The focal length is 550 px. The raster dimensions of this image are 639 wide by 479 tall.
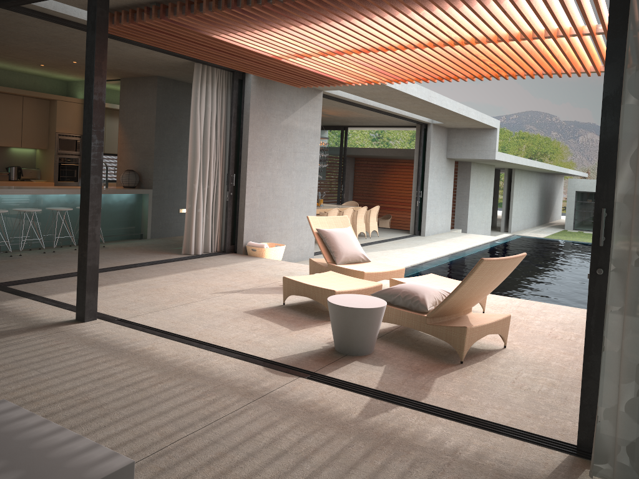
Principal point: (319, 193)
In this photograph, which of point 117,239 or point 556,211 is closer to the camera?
point 117,239

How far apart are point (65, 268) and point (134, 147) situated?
3.80 meters

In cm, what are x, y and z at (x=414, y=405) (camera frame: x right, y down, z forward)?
(57, 129, 334)

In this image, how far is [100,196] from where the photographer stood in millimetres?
4707

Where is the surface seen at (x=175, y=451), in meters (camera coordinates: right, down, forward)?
(-0.69, 1.24, 2.65)

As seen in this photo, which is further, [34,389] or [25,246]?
[25,246]

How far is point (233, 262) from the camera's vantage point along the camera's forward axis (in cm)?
814

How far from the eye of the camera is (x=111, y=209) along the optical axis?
9469 mm

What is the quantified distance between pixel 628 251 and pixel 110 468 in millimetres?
2340

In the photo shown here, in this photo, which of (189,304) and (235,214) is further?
(235,214)

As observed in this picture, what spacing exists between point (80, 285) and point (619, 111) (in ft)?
13.8

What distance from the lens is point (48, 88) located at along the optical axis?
10986 mm

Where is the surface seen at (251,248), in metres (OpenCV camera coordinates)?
(-1.09, 0.88, 8.80)

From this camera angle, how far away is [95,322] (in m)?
4.67

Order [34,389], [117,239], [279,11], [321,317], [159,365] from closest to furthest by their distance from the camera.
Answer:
[34,389] → [159,365] → [279,11] → [321,317] → [117,239]

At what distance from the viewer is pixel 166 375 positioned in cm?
360

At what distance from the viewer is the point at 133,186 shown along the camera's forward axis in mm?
9984

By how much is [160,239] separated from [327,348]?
6.32 m

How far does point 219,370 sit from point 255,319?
140 centimetres

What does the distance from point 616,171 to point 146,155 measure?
881cm

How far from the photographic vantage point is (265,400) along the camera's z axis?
330 centimetres

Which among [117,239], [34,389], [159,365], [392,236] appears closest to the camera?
[34,389]

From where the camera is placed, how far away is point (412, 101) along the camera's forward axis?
11456 millimetres
